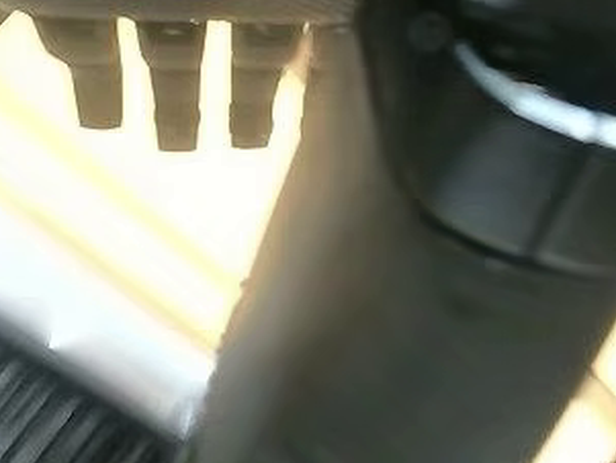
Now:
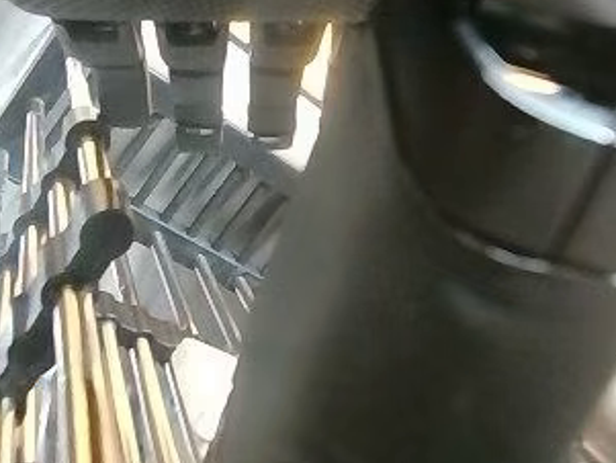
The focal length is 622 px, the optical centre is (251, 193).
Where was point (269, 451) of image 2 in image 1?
on the gripper
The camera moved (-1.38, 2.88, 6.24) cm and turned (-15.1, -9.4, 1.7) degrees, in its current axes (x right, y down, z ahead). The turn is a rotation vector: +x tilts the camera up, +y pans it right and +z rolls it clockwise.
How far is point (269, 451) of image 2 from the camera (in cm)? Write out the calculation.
Same point in image 1: it moves with the camera, so can't triangulate
Estimated depth ≈ 7.9 cm
